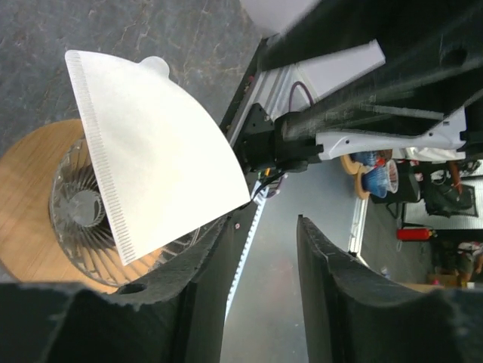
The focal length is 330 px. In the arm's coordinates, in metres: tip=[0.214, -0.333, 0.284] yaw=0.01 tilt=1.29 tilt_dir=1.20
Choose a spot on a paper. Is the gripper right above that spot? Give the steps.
Paper: pixel (172, 184)
Going straight down, the gripper lands at: (162, 231)
Error right in the image: about 0.002 m
Error up in the image: about 0.029 m
Image right, in the arm's axes = (cos(yaw), sin(yaw)) = (cos(0.01), sin(0.01)) = (1.000, 0.010)
Image up, in the arm's axes = (-sin(yaw), cos(yaw)) = (-0.010, 1.000)
Move = error right * image right + error up * image up = 0.002 * (1.000, 0.010) + 0.029 * (-0.010, 1.000) = (0.002, 0.029) m
New position = tip + move = (0.214, -0.333) + (0.002, 0.029) = (0.216, -0.304) m
Length of the move = sqrt(0.002^2 + 0.029^2) = 0.029 m
Lined up (within 0.02 m)? 0.029 >= 0.02, so no
